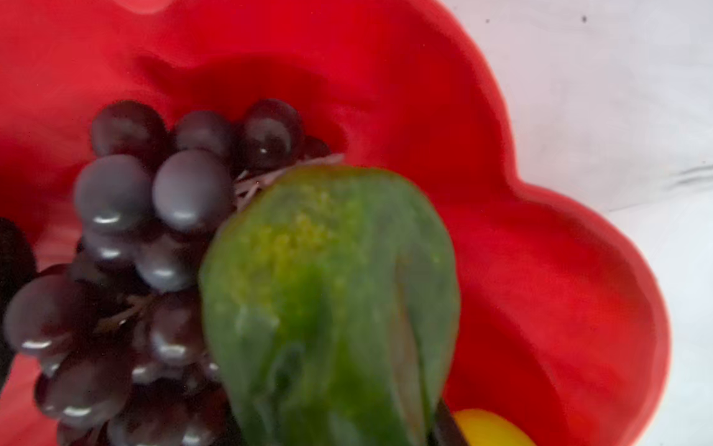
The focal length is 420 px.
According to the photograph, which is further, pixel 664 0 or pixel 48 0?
pixel 664 0

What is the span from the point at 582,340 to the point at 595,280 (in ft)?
0.063

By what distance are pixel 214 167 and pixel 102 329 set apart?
54mm

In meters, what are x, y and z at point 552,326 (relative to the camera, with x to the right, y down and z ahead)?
(0.052, 0.025, 0.118)

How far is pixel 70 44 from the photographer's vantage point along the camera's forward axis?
3.71 inches

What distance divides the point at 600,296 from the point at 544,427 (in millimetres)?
50

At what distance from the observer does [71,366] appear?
102mm

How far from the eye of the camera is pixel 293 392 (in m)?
0.069

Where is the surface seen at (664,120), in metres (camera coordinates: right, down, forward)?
(0.096, -0.031, 0.134)

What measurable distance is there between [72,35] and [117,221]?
44mm

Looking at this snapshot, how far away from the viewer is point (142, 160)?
0.317 feet

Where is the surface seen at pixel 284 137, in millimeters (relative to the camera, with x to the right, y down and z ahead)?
(-18, -20, 101)

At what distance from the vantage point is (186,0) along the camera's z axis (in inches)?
3.27

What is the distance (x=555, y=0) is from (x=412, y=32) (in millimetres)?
66

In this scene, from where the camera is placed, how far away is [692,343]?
167 millimetres

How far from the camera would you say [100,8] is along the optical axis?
0.277 feet

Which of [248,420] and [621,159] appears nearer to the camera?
[248,420]

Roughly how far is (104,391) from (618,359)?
12.7cm

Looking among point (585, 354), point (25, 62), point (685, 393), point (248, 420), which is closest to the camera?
point (248, 420)

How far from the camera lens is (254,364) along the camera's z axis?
2.75 inches

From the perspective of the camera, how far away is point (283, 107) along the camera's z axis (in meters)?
0.103

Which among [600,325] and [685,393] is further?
[685,393]

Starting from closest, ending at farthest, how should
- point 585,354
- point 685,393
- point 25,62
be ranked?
point 25,62, point 585,354, point 685,393
